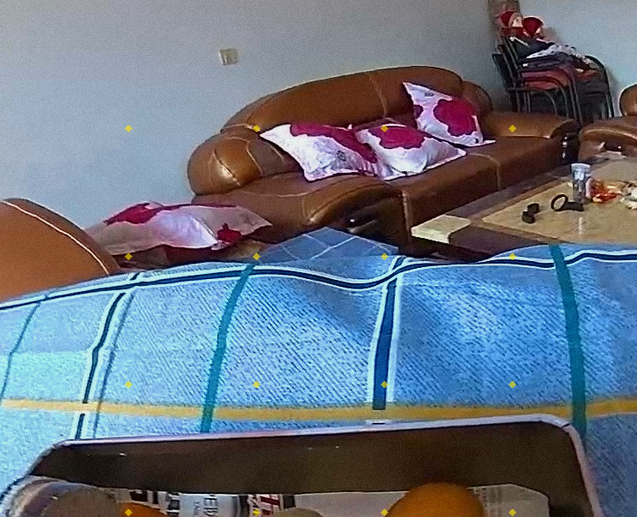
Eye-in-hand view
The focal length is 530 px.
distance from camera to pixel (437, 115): 2.79m
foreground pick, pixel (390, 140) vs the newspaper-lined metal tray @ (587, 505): The newspaper-lined metal tray @ (587, 505)
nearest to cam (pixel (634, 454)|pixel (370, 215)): Pixel (634, 454)
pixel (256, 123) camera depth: 2.47m
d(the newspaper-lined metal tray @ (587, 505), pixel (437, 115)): 2.87m
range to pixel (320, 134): 2.25m
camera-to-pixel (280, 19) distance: 2.74m
